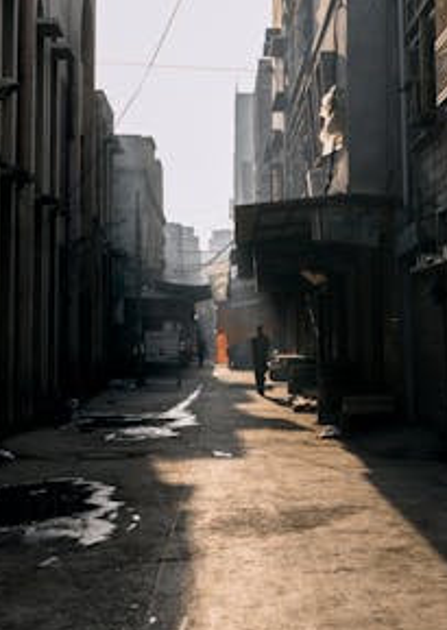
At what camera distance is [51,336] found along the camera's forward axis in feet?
80.8

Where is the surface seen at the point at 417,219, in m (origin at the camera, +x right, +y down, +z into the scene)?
(3.49, -1.72, 17.65)

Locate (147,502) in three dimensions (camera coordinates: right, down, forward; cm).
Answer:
(-81, 201, 1072)

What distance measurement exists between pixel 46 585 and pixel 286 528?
2707 millimetres

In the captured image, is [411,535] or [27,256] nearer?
[411,535]

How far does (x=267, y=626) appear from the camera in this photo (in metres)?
5.83

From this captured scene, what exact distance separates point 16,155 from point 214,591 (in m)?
14.7

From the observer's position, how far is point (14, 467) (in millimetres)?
14122

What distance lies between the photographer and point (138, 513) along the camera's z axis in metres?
10.0

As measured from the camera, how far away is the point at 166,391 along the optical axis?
35053 millimetres

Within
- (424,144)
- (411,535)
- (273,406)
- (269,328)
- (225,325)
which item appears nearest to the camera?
(411,535)

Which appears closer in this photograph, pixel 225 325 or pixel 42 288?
pixel 42 288

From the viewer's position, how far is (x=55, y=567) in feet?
24.9

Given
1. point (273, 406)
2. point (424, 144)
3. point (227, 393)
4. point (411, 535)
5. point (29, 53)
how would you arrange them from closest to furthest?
point (411, 535) → point (424, 144) → point (29, 53) → point (273, 406) → point (227, 393)

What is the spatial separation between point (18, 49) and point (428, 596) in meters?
16.6

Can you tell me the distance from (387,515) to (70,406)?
1492 centimetres

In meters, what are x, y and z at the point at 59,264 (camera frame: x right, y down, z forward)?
(-4.20, -1.30, 25.97)

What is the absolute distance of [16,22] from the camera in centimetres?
1995

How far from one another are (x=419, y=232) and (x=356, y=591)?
36.0 ft

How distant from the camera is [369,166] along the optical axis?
20860 mm

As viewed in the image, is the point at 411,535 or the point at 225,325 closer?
the point at 411,535

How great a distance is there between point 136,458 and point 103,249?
69.8ft

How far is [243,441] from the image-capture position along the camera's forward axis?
16993mm
